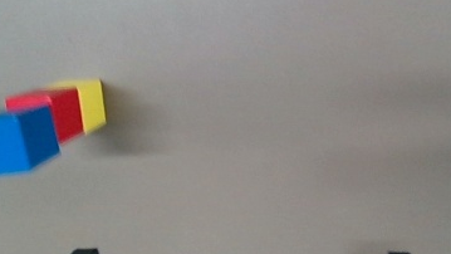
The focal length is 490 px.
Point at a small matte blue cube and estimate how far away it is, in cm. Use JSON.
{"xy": [14, 141], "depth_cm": 41.1}
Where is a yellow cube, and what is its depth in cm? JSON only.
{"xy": [92, 98], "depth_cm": 52.7}
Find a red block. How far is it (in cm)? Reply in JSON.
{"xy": [64, 101], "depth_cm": 47.6}
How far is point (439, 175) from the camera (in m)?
0.520
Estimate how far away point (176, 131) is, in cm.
54.8
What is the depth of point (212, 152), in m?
0.548
